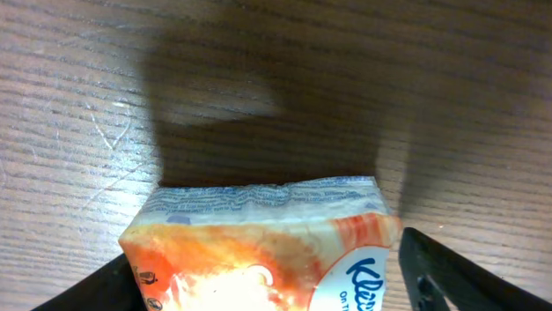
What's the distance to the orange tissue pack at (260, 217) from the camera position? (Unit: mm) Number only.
75
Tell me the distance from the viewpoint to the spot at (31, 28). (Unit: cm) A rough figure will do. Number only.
7
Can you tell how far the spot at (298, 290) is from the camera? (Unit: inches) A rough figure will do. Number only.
3
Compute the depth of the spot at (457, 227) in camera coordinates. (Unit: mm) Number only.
110
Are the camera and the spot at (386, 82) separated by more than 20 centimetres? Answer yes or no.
no
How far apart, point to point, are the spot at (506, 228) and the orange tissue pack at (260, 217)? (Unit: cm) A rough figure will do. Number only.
10
